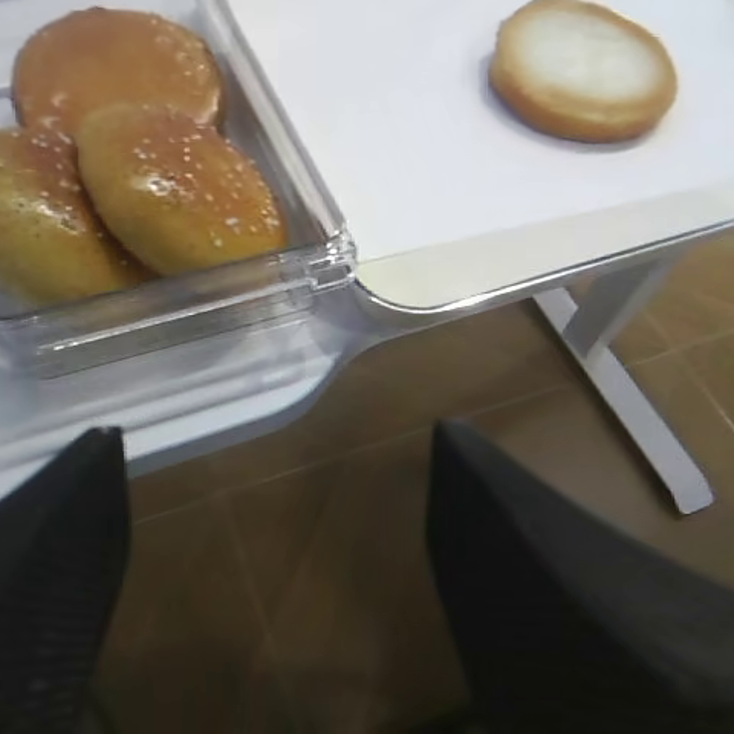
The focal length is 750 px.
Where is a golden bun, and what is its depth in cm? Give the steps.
Position in the image: (577, 69)
Edges: (496, 49), (675, 96)
Span in pixels = √((675 - 496)² + (96 - 49)²) = 185 px
Physical span ≈ 9.2 cm
Depth = focal length × physical span / span in pixels = 750 × 9.2 / 185 = 37.3 cm
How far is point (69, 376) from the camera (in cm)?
28.9
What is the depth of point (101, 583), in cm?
10.6
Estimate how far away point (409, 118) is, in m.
0.386
